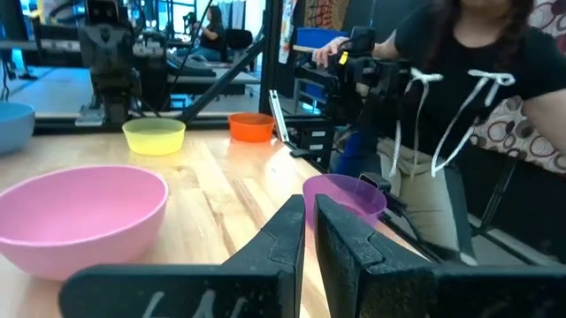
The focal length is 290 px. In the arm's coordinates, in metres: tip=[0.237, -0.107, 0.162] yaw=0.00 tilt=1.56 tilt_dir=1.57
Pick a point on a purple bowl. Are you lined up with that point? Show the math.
Purple bowl: pixel (344, 194)
Spot straight below the gripper: below the picture
Gap right in the picture ~ 0.096 m
Gap up in the picture ~ 0.311 m
Picture right, in the arm's axes = (cos(yaw), sin(yaw)) = (cos(0.00), sin(0.00)) = (1.000, 0.000)
Picture up, in the arm's axes = (-sin(yaw), cos(yaw)) = (0.000, 1.000)
Move = gap right * picture right + gap up * picture up = 0.096 * (1.000, 0.000) + 0.311 * (0.000, 1.000) = (0.096, 0.311) m
Goal = tip + move = (0.237, -0.107) + (0.096, 0.311) = (0.333, 0.204) m
Distance to move = sqrt(0.096**2 + 0.311**2) = 0.325 m
Lined up (within 0.02 m)? 0.325 >= 0.02, so no
